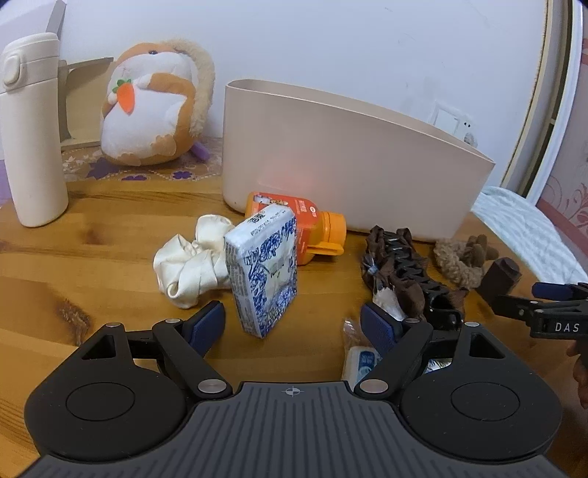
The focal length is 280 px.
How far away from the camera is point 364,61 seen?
0.433 meters

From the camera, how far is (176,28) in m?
0.329

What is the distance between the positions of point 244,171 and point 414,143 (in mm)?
147

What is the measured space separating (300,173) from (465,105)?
581 millimetres

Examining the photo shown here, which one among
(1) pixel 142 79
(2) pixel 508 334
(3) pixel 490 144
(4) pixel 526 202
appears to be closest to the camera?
(2) pixel 508 334

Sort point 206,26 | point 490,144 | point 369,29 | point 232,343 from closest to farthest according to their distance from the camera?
1. point 232,343
2. point 206,26
3. point 369,29
4. point 490,144

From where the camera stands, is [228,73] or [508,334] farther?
[228,73]

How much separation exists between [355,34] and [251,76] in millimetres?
214

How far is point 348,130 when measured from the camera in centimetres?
20.0

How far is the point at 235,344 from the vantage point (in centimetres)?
15.2

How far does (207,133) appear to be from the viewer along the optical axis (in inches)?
18.34

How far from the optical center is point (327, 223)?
21.7cm

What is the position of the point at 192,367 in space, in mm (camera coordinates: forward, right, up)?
(68, -29, -36)

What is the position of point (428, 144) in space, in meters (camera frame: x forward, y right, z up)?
(0.206, 0.116, 0.083)

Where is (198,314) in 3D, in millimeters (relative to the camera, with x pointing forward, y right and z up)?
(118, -44, -34)

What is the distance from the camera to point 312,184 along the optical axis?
0.765 ft

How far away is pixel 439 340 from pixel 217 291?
0.143 metres

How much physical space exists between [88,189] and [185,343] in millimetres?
284

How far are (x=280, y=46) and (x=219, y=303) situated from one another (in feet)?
1.485

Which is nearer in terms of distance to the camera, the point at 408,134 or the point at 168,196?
the point at 408,134

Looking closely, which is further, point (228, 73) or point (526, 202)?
point (526, 202)

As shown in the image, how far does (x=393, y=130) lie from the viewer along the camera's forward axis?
0.198 m

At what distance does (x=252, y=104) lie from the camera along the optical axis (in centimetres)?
19.1
